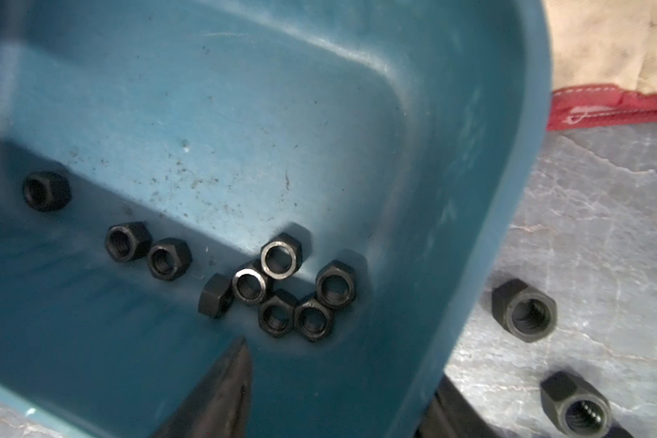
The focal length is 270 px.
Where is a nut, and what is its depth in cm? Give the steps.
Pixel: (577, 406)
Endpoints: (555, 426), (594, 387)
Apparent span = √((594 − 555)² + (426 − 387)²) = 55 px
Real span ≈ 2.2 cm
Depth = focal length × real span / apparent span = 270 × 2.2 / 55 = 10.8 cm
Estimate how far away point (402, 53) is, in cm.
10.9
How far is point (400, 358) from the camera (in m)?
0.079
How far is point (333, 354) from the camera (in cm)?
12.6
